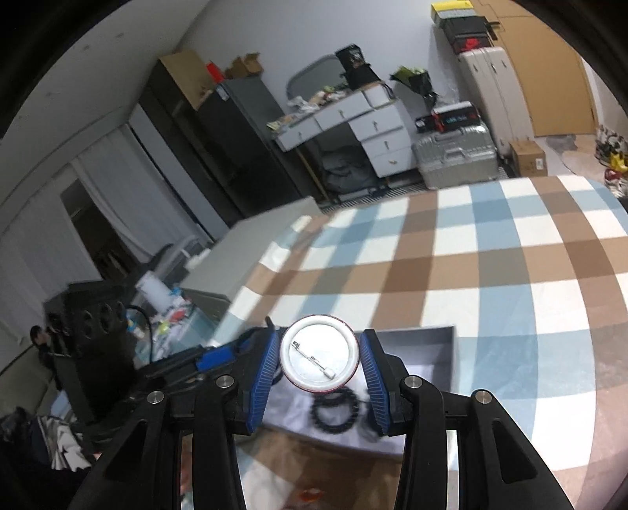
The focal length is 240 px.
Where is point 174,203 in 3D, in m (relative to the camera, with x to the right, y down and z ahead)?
(-2.046, -0.967, 2.836)

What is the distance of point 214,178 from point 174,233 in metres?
1.225

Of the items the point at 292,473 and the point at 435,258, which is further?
the point at 435,258

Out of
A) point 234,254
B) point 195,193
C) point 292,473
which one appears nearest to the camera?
point 292,473

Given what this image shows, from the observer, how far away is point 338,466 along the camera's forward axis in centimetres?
16.4

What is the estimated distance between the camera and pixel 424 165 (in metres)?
1.160

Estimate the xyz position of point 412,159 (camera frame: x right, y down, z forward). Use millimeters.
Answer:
(608, -747, 1392)

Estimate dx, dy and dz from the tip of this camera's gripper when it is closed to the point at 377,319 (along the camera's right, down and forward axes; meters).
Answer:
(0.067, 0.020, 0.149)

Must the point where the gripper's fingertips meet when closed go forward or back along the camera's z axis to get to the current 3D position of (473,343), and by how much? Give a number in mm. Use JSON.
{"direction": "forward", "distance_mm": 59}

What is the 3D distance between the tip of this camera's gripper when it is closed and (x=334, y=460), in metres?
0.142

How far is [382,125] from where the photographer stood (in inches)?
51.41

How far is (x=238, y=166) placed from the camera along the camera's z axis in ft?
6.595

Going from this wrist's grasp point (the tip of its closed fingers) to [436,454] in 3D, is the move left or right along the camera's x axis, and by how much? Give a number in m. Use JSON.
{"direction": "right", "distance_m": 0.029}

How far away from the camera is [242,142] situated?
1.773m

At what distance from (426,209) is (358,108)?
1.273 metres

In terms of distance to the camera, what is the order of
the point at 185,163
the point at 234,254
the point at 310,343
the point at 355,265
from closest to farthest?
the point at 310,343
the point at 355,265
the point at 234,254
the point at 185,163

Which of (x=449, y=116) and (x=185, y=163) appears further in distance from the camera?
(x=185, y=163)

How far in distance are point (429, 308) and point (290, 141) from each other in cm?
178.8

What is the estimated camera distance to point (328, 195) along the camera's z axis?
200.6cm

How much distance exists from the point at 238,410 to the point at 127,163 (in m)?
3.816

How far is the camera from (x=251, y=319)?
0.421m

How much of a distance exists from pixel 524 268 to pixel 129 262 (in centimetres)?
481.3

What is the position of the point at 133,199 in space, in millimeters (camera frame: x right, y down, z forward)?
(-2570, -1004, 2472)

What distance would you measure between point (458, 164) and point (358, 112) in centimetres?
70.8

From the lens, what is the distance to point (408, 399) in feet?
0.231

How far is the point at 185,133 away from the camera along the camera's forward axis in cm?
201.0

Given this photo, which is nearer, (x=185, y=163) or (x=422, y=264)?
(x=422, y=264)
